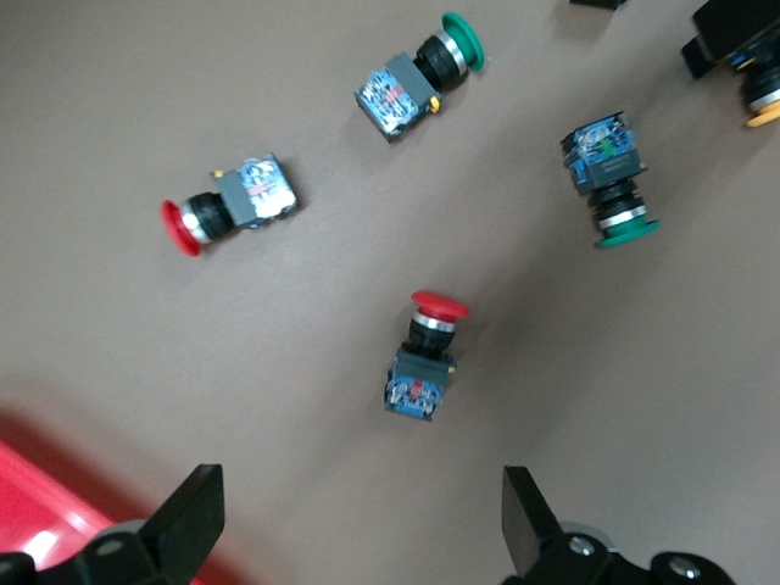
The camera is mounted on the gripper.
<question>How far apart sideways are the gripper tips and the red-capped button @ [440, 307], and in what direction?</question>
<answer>That's 3.9cm to the right.</answer>
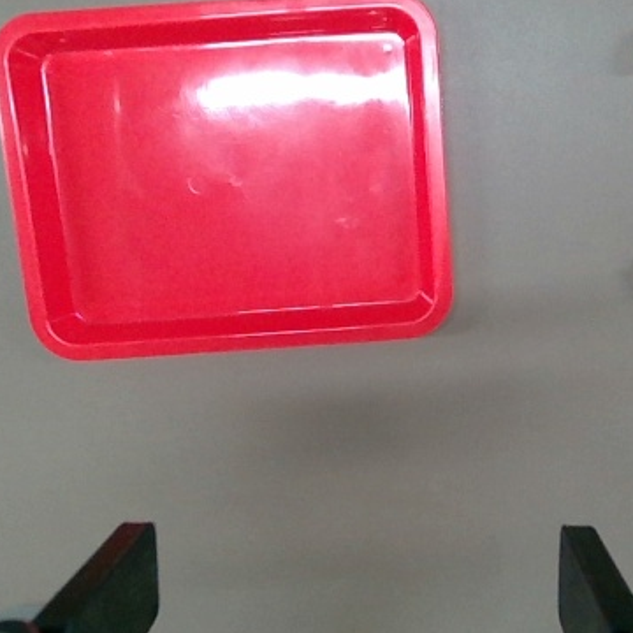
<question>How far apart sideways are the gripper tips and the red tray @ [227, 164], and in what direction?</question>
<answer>That's 13.0cm to the left.</answer>
